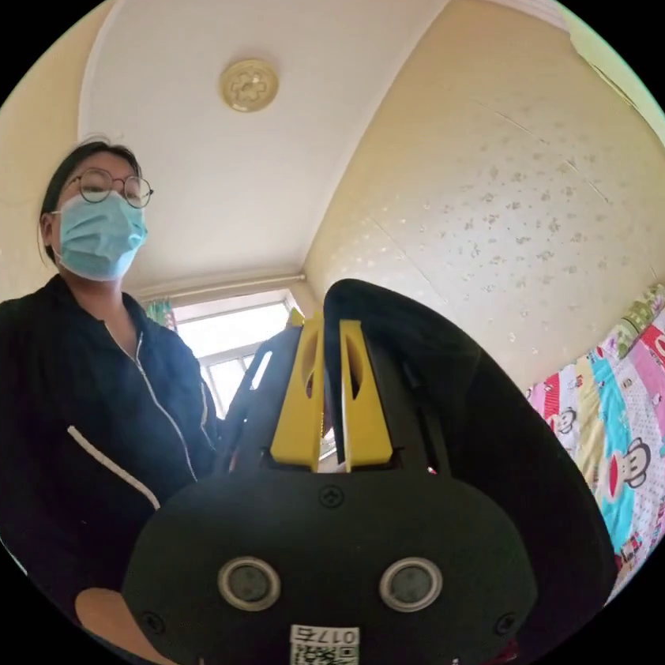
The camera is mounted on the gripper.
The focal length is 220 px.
Depth to the surface at [167, 275], please.
Answer: 1.88 m
Is the surface at [498, 200] nearer to the point the photo was taken from than the surface at [310, 154]? Answer yes or no.
Answer: Yes
How much distance separates the camera from the surface at [456, 185]?
Answer: 1.07 m
depth check: the surface at [416, 514] beyond the surface at [223, 246]? Answer yes or no.
Answer: No
camera to the surface at [240, 360] distance pls
Answer: 2.25 m
Report the point-to-point distance between the surface at [456, 185] and the surface at [240, 360].
Answer: 2.45 m
